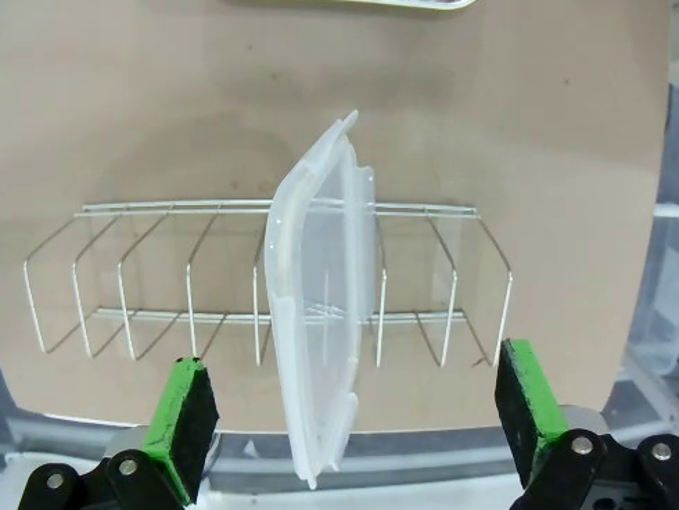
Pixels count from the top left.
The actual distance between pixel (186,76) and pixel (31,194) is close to 16.8 centimeters.
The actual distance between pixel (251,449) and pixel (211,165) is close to 147.6 centimeters.
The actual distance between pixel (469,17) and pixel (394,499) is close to 160.8 centimeters.
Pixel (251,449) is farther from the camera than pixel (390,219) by 125.4 centimeters.
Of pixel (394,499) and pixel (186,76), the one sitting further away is pixel (394,499).
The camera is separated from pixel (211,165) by 35.7 centimeters.
